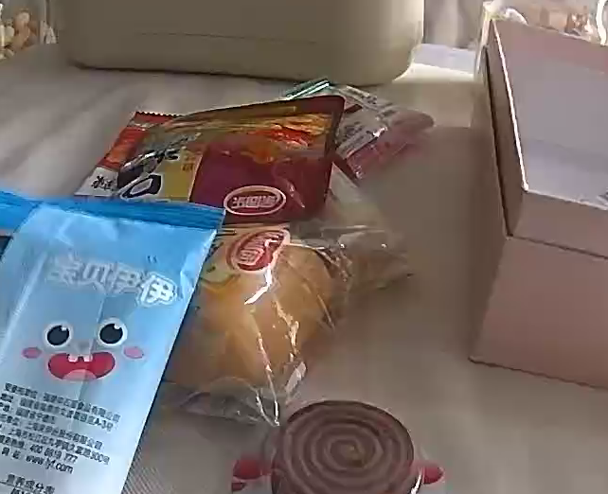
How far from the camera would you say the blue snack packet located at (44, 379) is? 16.4 cm from the camera.
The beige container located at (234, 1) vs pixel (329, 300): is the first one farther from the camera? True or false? true
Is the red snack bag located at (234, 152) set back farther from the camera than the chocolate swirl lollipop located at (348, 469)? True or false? true
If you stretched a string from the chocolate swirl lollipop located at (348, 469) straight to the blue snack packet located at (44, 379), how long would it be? About 8.3 cm apart.
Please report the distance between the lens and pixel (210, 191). That's 25.8 cm.
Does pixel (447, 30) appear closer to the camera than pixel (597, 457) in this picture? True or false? false
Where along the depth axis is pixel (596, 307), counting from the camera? Looks like 21.4 cm.
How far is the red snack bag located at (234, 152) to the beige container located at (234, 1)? roughly 16.7 cm
